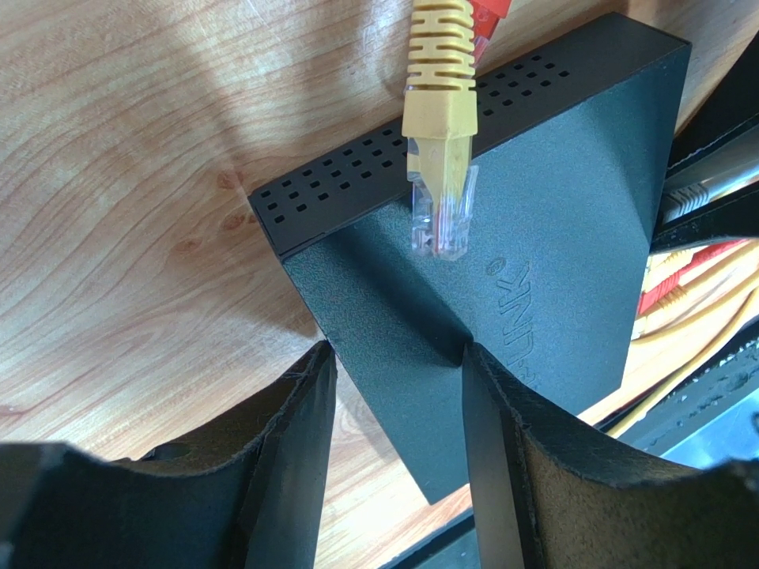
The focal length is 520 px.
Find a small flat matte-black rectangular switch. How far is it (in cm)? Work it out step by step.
Pixel: (553, 250)
Edge pixels: (336, 351), (670, 146)
Span in pixels = √((670 − 336)² + (351 − 146)²) = 392 px
Physical span ≈ 9.8 cm
Distance = focal length × physical span / span in pixels = 520 × 9.8 / 392 = 13.0 cm
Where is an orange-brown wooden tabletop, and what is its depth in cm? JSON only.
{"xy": [66, 178], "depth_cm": 9.4}
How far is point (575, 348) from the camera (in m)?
0.178
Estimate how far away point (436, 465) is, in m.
0.189
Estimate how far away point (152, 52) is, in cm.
8.7
